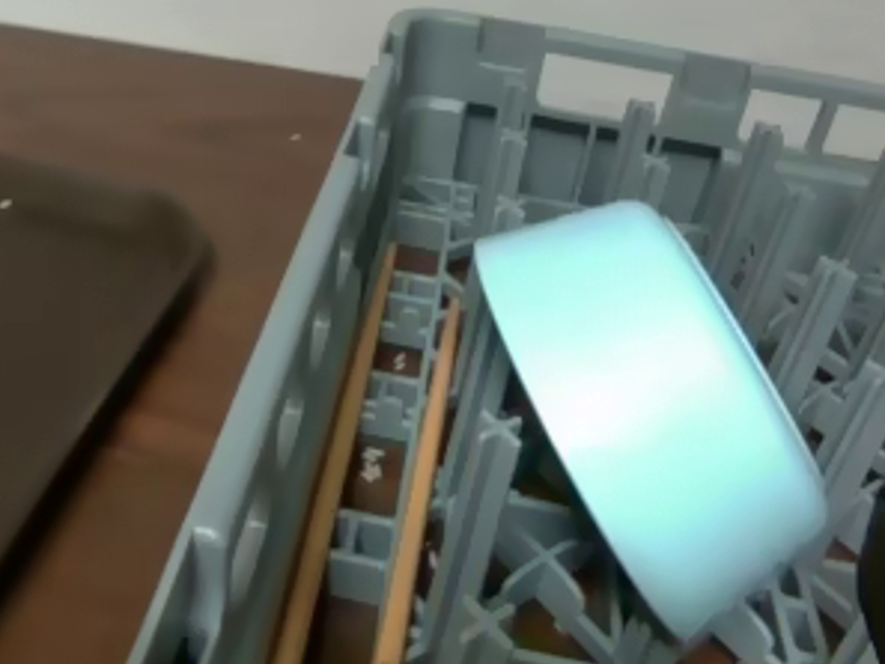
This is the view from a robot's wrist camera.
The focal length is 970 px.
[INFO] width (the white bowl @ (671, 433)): 5.2cm.
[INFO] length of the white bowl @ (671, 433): 9.7cm.
